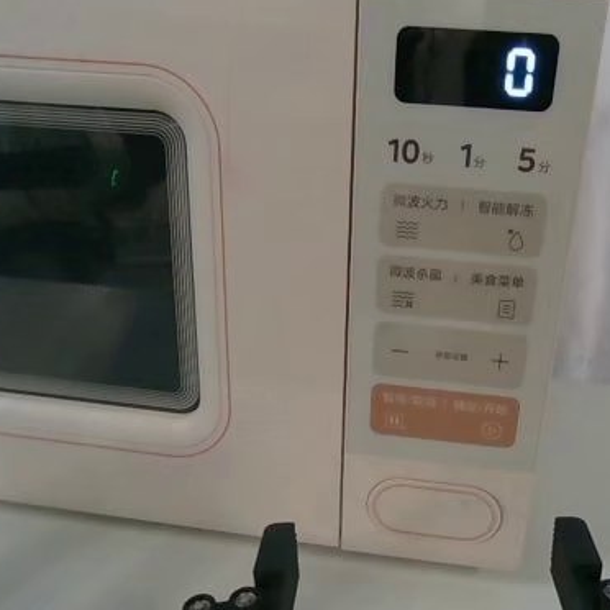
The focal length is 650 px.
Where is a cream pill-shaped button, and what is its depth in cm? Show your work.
Pixel: (422, 509)
Endpoints: (367, 502), (501, 517)
Apparent span = sqrt((501 - 367)**2 + (517 - 502)**2) = 135 px
Physical span ~ 5.7 cm
Distance from the camera = focal length * physical span / apparent span = 650 * 5.7 / 135 = 27.4 cm
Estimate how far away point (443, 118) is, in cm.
21.7
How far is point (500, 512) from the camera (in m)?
0.271
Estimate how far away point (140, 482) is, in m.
0.293
